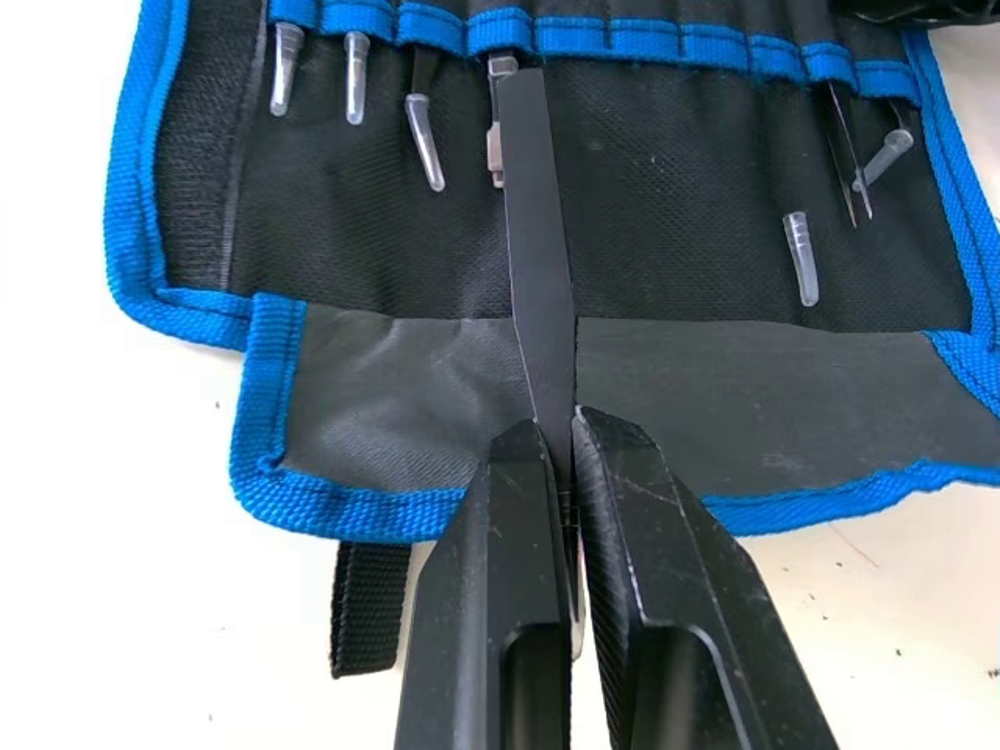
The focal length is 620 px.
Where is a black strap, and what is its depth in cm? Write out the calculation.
Position in the image: (369, 578)
Edge pixels: (359, 674), (375, 543)
Size in pixels = √((375 − 359)² + (674 − 543)²) = 132 px
True size ≈ 2.4 cm
Depth = focal length × true size / size in pixels = 620 × 2.4 / 132 = 11.3 cm
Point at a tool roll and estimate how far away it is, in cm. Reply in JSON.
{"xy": [286, 233], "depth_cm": 12.9}
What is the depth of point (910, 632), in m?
0.134
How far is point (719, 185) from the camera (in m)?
0.158
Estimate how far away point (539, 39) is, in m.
0.156
